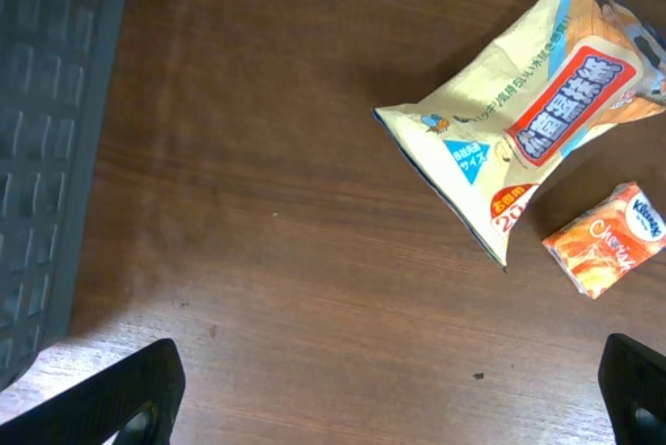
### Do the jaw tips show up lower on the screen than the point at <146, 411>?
no

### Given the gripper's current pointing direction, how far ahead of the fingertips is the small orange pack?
189 mm

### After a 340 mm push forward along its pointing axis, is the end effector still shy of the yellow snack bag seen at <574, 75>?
no

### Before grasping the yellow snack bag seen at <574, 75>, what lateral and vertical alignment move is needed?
120 mm right, then 29 mm up

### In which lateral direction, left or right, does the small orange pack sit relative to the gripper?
right

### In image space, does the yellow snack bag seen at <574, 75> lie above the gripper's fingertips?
yes

